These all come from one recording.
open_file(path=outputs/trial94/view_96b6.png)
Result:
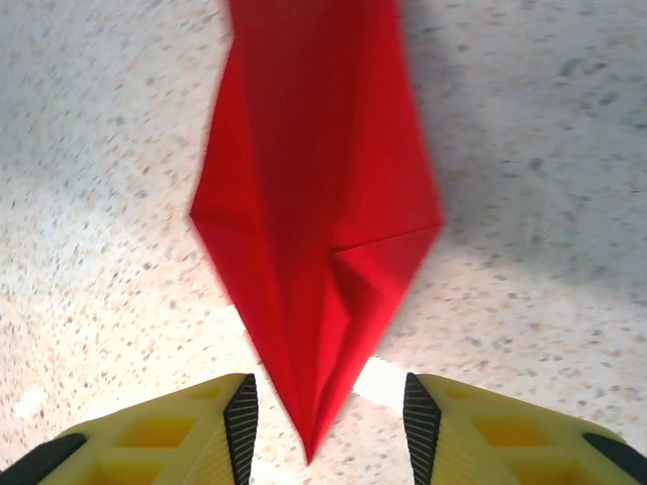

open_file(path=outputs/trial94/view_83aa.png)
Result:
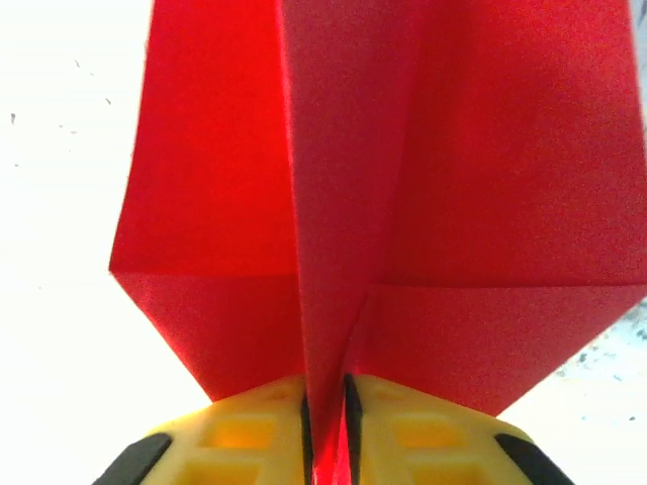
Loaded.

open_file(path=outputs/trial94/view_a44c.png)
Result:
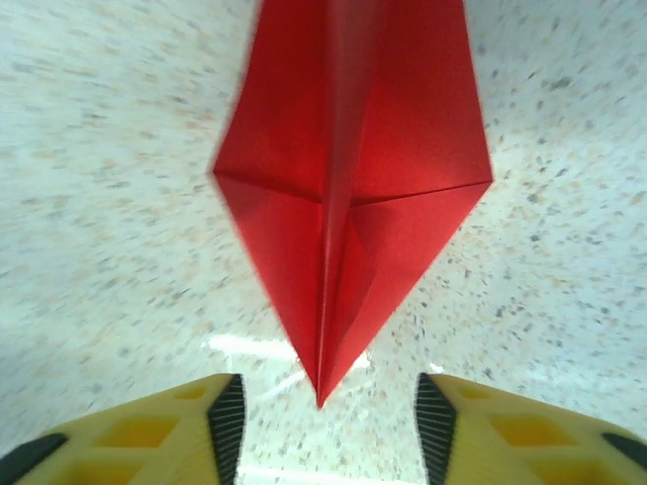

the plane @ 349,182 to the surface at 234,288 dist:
2.9 inches
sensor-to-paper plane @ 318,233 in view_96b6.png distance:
6.1 inches
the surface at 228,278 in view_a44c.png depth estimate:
6.8 inches
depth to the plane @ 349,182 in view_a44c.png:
5.4 inches
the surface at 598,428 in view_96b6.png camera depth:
2.5 inches
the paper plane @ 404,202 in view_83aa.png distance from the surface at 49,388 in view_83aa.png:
5.2 inches
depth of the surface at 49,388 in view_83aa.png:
5.2 inches
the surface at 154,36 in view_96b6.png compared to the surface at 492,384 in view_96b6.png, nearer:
the surface at 492,384 in view_96b6.png
